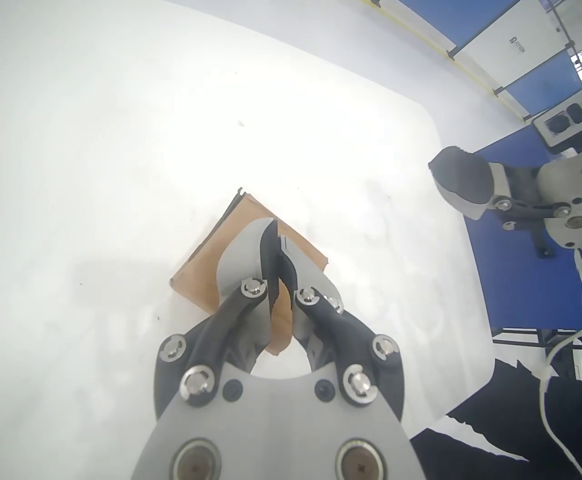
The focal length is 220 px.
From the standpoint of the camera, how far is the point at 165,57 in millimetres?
242

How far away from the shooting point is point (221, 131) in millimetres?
251

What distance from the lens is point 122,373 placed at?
0.16 metres

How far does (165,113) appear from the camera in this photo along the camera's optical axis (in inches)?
8.94

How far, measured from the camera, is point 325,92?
13.75 inches

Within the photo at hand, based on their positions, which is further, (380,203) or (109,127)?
(380,203)

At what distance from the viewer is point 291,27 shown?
4.869ft

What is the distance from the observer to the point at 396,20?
7.527 feet

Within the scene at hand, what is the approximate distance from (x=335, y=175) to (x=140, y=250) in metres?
0.26

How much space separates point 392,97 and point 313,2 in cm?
212.4

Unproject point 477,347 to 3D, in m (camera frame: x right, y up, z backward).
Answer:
(0.350, -0.195, -0.368)

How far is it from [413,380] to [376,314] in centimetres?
10.9

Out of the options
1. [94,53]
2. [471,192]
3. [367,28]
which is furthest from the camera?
[367,28]

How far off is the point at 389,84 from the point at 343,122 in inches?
81.96

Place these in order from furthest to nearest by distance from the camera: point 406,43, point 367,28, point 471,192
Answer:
point 406,43 > point 367,28 > point 471,192

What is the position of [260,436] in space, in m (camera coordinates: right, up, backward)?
(-0.005, -0.046, -0.049)

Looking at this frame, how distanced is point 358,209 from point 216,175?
0.661 ft

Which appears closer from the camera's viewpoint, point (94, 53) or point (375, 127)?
point (94, 53)

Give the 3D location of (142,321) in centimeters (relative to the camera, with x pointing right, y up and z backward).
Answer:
(-11.7, -6.8, -17.7)

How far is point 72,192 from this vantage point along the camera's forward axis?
0.18 meters

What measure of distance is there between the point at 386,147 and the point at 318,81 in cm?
16.4

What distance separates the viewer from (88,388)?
0.493 feet

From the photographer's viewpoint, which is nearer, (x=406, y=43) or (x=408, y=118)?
(x=408, y=118)
